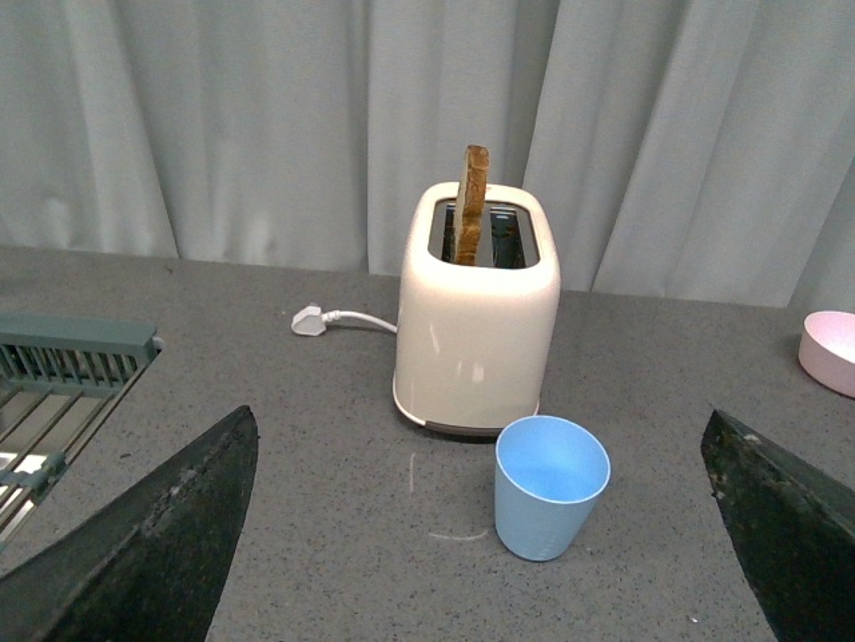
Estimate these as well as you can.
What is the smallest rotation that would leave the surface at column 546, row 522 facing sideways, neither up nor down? 7 deg
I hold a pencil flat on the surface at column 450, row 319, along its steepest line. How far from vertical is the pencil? 3 deg
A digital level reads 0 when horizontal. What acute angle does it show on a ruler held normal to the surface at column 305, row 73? 1 deg
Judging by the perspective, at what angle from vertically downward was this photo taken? 57 deg
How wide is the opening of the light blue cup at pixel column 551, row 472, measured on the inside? 7 centimetres
